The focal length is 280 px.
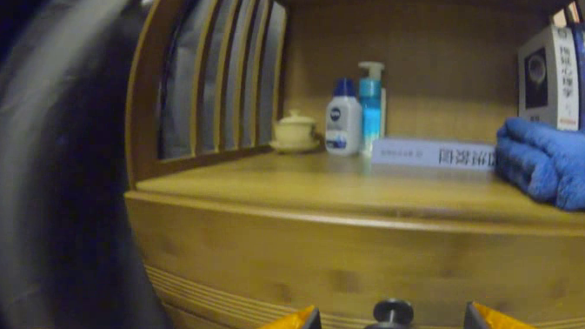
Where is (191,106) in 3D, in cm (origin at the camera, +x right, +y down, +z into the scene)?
(-13.9, -8.8, 35.5)

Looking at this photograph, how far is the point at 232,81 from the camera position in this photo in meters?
0.441

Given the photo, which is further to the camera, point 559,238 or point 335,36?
point 335,36

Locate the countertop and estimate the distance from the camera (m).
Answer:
(319, 184), 0.231 m

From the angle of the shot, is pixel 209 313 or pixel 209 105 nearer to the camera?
pixel 209 313

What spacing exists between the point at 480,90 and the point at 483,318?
48.0 centimetres

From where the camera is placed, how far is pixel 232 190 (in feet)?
0.754

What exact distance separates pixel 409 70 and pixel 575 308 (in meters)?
0.496

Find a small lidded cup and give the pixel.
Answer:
[295,132]

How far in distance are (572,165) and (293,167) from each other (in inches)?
11.00

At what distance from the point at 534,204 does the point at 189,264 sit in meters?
0.279

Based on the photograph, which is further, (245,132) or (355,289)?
(245,132)

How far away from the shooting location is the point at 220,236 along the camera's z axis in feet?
0.657

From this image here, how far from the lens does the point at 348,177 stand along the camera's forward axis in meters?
0.265

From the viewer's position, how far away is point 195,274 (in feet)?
0.726

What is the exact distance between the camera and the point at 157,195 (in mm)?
248

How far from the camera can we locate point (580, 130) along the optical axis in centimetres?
20.7

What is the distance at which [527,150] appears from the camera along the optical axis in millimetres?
166

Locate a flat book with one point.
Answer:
[432,154]

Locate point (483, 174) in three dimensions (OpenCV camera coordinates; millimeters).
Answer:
(203, 7, 257)
